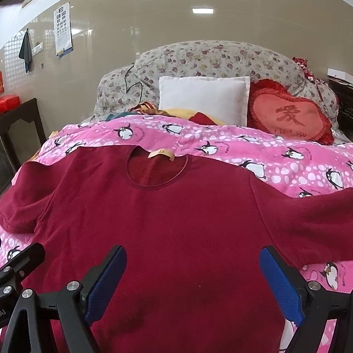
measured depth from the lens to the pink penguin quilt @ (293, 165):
30.1 cm
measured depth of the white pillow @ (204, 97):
69.4 cm
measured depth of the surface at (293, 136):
60.8 cm
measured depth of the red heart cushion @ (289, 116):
62.8 cm
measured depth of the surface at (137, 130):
40.7 cm
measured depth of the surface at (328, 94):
65.5 cm
